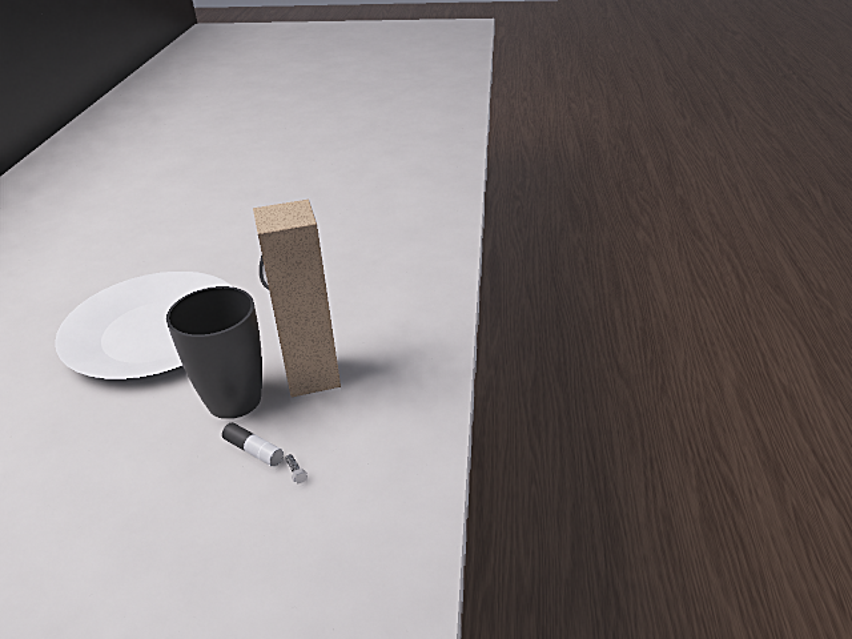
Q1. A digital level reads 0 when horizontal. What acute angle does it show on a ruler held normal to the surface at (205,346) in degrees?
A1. ~1 deg

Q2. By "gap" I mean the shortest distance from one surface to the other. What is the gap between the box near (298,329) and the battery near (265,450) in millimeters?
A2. ~65 millimeters

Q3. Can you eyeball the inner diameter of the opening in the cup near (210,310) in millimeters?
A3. ~76 millimeters

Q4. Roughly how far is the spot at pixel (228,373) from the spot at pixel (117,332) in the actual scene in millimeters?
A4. ~245 millimeters

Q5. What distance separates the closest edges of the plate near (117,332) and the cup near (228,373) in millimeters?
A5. ~34 millimeters

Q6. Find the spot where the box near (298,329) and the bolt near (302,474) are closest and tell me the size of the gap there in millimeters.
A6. ~88 millimeters

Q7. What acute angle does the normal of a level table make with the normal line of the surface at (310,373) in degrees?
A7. ~90 deg

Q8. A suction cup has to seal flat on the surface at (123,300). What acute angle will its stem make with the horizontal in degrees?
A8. ~70 deg

